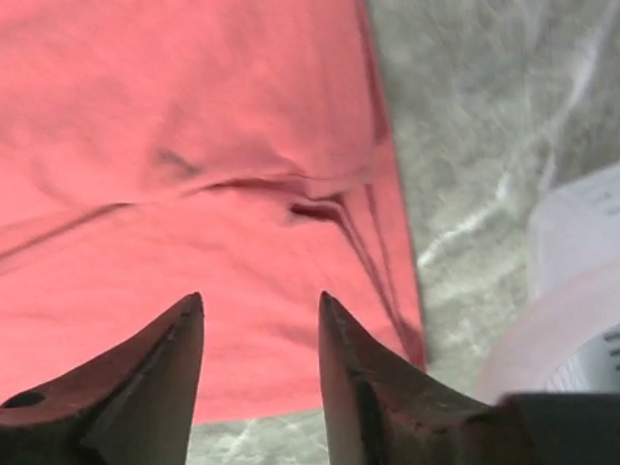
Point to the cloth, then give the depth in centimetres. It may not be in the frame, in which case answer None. (111,103), 19 centimetres
